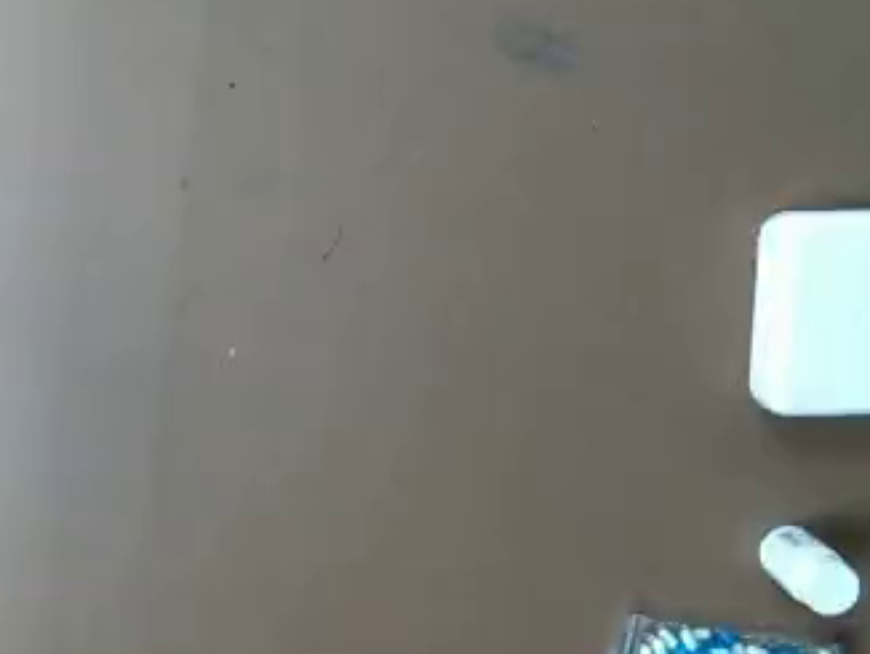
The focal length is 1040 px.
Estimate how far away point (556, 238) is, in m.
0.559
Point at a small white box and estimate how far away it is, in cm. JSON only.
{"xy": [836, 321], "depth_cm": 53.6}
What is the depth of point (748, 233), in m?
0.561
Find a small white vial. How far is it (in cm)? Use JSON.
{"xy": [799, 561], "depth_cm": 56.7}
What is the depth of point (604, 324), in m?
0.570
